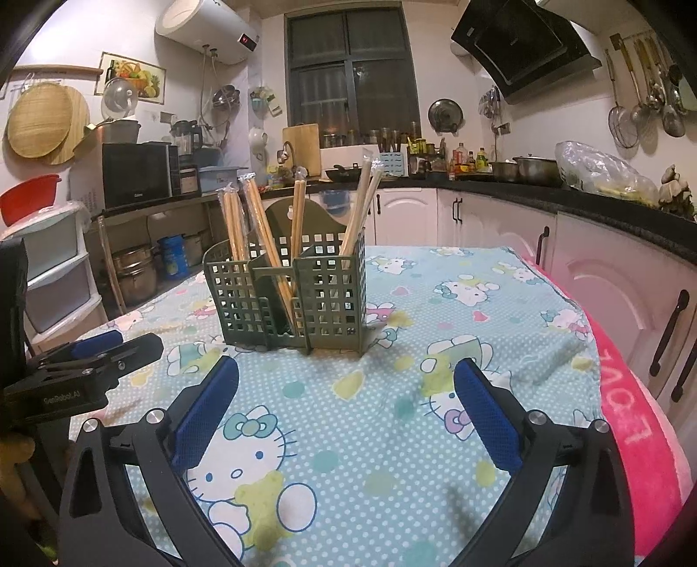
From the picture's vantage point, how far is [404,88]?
1.82 m

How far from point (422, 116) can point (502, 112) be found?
2.269 ft

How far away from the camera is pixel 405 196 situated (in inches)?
62.90

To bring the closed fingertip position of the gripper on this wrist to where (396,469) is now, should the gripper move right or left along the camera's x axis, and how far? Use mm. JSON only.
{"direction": "right", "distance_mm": 33}

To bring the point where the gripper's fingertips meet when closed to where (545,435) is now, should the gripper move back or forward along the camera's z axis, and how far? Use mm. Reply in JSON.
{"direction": "back", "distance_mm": 78}

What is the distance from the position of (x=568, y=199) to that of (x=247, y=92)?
224.5cm

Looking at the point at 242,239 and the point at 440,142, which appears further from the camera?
the point at 440,142

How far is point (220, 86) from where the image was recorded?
157.0 cm

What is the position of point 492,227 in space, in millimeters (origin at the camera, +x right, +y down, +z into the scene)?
(508, -206, 816)

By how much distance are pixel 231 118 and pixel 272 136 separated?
0.42 m

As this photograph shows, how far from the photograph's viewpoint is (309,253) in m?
0.30

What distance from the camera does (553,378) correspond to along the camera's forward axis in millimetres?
191

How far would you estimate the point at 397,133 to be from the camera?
195.1 cm

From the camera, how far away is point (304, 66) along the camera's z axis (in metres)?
1.86

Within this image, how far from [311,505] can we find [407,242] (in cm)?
169.0

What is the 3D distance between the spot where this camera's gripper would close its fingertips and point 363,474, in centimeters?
9.1

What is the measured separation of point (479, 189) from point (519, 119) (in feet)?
3.20

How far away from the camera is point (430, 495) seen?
0.12 metres

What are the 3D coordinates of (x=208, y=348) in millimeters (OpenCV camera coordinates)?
(-174, 77, 299)

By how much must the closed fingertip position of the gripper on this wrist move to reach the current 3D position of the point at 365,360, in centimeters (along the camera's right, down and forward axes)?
(1.8, 3.8, 13.6)

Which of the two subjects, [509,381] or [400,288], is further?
[400,288]

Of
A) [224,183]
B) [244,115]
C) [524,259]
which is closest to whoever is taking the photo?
[524,259]

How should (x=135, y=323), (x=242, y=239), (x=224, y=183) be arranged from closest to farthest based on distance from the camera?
1. (x=242, y=239)
2. (x=135, y=323)
3. (x=224, y=183)

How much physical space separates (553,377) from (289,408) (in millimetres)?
252

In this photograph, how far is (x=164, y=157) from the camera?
0.89 m

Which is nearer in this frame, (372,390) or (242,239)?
(372,390)

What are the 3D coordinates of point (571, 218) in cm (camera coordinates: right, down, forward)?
(44.8, -13.6, 37.7)
